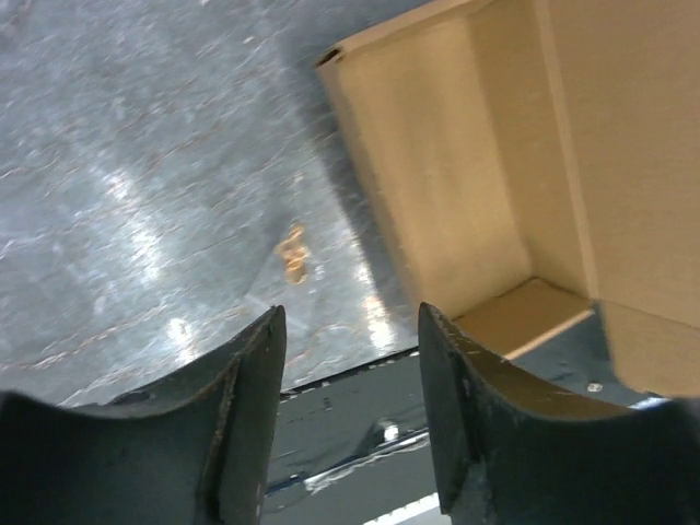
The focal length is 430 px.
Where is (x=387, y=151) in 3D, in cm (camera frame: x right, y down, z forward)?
(1.8, -6.4, 24.5)

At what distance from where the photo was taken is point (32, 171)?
206mm

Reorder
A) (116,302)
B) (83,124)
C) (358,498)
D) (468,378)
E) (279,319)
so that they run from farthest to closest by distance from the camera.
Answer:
(358,498) → (116,302) → (83,124) → (279,319) → (468,378)

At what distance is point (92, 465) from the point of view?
4.7 cm

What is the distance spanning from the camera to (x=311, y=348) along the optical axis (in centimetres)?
26.4

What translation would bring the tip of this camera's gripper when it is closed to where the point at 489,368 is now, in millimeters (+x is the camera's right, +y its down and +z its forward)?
(31, 3, -57)

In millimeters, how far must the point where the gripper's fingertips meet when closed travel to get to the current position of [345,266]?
110

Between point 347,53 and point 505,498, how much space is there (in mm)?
163

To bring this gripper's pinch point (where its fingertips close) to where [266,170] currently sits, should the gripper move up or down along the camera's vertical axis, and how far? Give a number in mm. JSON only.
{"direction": "up", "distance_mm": 70}

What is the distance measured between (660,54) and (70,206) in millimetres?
267

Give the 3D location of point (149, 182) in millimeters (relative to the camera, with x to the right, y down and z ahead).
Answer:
(-107, -42, 220)

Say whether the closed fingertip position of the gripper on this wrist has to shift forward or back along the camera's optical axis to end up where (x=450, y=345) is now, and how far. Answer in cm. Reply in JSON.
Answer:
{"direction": "back", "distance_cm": 4.2}

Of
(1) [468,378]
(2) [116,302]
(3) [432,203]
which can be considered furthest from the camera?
(3) [432,203]

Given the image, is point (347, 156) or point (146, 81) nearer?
point (146, 81)

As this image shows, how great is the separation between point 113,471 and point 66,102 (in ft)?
0.702

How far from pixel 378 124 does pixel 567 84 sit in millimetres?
96

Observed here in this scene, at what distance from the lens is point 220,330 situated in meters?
0.247

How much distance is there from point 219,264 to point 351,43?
0.134 metres

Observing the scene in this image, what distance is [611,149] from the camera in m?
0.193

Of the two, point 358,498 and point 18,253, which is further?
point 358,498

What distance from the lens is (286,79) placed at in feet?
0.742

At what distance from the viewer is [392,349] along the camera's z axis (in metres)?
0.279

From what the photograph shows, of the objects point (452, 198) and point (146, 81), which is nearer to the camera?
point (146, 81)

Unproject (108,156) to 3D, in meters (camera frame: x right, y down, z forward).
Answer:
(-0.124, -0.053, 0.213)

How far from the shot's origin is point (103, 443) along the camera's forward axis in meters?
0.046

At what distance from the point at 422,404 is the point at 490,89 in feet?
0.671

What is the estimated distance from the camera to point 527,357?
1.009 feet
